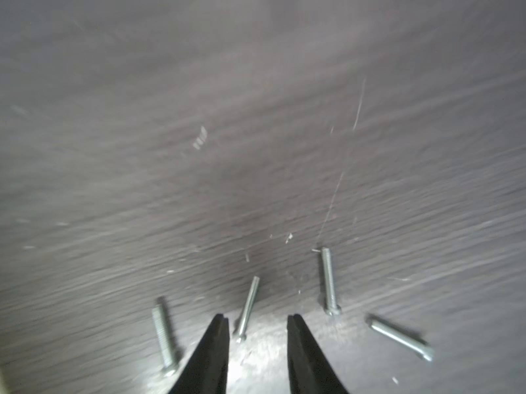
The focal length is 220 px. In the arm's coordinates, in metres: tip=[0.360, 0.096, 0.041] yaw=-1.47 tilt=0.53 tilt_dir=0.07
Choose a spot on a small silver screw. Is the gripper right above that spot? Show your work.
Small silver screw: at (241, 331)
Where the gripper would land: (265, 297)
Offset right in the image ≈ -0.013 m
Offset up in the image ≈ -0.018 m
Image right, in the arm's axes = (cos(yaw), sin(yaw)) = (cos(-1.47), sin(-1.47)) = (0.101, -0.995)
Image up, in the arm's axes = (-sin(yaw), cos(yaw)) = (0.995, 0.101)
Move = offset right × image right + offset up × image up = -0.013 × (0.101, -0.995) + (-0.018) × (0.995, 0.101) = (-0.019, 0.011) m
Target = tip + move = (0.360, 0.096) + (-0.019, 0.011) = (0.341, 0.107) m
Distance to move = √((-0.019)² + 0.011²) = 0.022 m
Lined up (within 0.02 m)? 0.022 ≥ 0.02, so no
